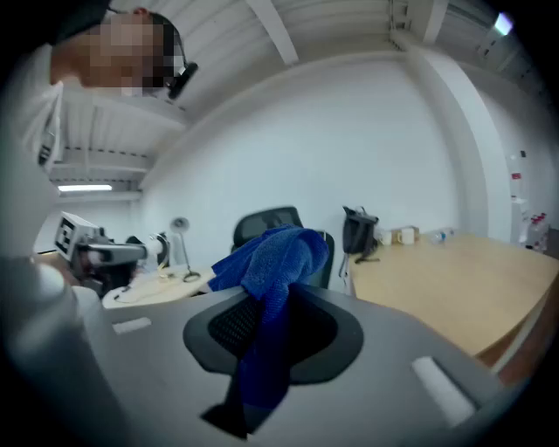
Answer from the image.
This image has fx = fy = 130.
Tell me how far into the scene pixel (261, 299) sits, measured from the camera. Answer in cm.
The distance from the camera to pixel (261, 299) is 8.7 cm.
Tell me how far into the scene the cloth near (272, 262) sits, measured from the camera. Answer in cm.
The distance from the camera to the cloth near (272, 262) is 9.6 cm.
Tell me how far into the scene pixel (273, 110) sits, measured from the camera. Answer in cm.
The distance from the camera to pixel (273, 110) is 92.0 cm.
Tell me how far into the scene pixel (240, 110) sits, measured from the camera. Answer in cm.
The distance from the camera to pixel (240, 110) is 99.7 cm.
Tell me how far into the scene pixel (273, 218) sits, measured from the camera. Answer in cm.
The distance from the camera to pixel (273, 218) is 49.8 cm.
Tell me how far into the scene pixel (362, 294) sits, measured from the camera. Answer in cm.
The distance from the camera to pixel (362, 294) is 32.0 cm.
